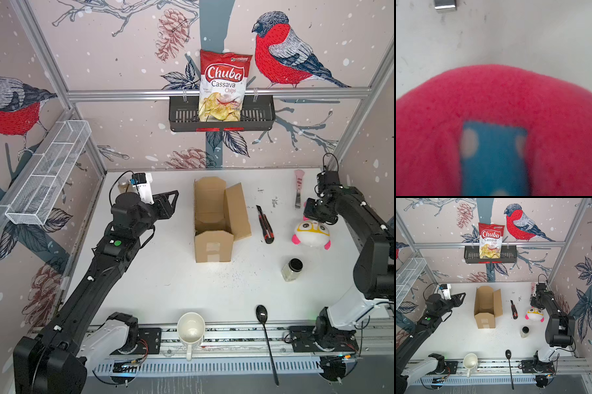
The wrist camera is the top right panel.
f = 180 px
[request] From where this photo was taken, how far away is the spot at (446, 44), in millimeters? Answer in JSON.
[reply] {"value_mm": 187}
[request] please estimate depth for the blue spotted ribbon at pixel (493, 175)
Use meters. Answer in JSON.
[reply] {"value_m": 0.059}
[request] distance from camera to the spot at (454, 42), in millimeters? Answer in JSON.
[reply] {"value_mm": 187}
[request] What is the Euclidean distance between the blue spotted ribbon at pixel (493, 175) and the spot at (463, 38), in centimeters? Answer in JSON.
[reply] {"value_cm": 15.5}
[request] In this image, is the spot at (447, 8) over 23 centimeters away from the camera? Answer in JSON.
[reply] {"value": false}
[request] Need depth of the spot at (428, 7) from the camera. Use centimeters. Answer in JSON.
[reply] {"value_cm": 17.9}
